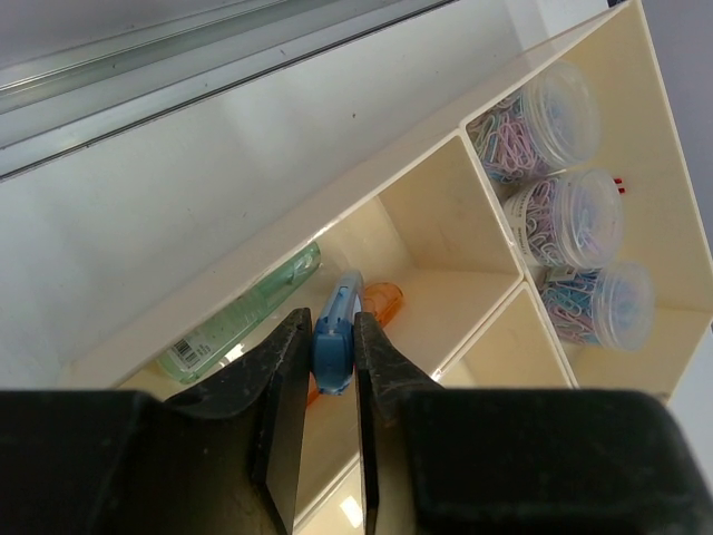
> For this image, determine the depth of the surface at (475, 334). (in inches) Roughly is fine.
Depth: 7in.
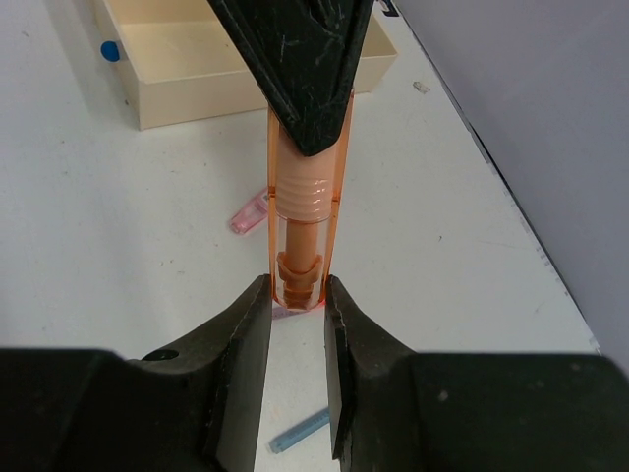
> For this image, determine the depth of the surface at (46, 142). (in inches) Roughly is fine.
Depth: 14in.
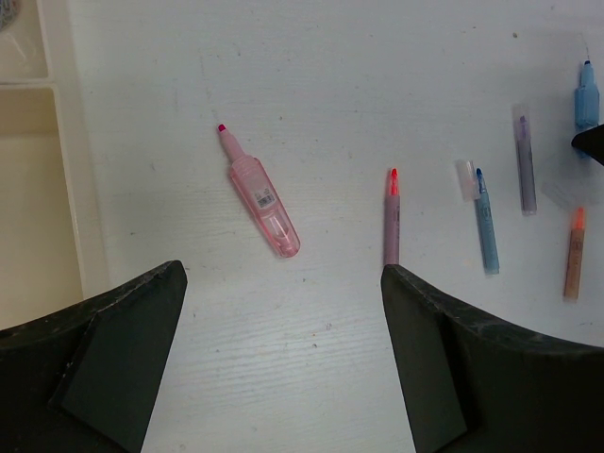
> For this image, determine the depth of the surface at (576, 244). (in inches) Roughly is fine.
Depth: 16in.
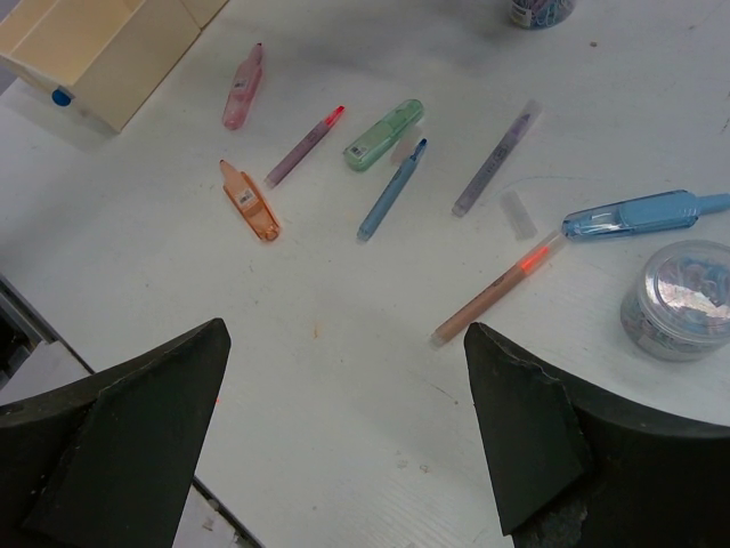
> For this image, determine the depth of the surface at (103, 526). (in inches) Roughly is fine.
Depth: 3in.
